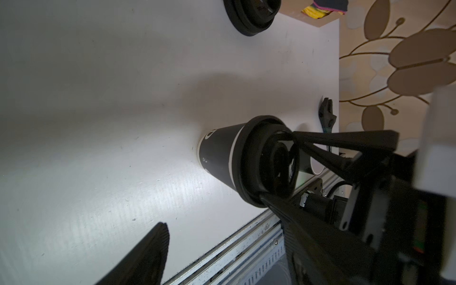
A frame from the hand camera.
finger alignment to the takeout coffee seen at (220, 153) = left by 0.006 meters and up by 0.003 meters
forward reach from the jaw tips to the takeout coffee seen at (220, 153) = 0.084 meters
